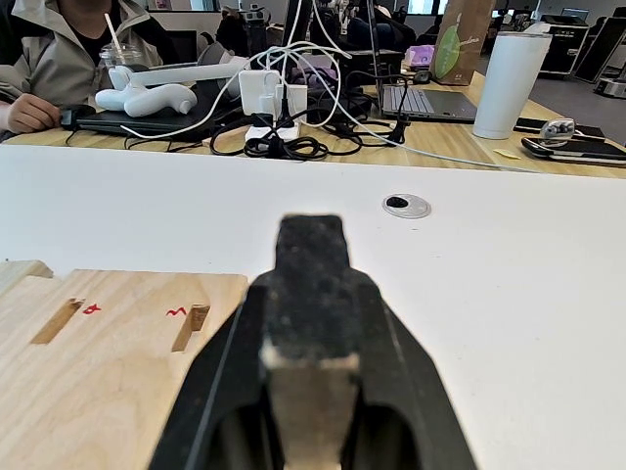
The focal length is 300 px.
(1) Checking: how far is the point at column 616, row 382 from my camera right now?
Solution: about 0.194 m
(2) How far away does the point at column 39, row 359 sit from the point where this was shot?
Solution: about 0.171 m
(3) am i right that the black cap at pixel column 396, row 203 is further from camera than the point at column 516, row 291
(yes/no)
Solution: yes
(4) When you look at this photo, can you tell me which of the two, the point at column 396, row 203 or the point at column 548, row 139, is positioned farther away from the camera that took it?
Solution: the point at column 548, row 139
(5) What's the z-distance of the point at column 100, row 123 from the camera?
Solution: about 0.578 m
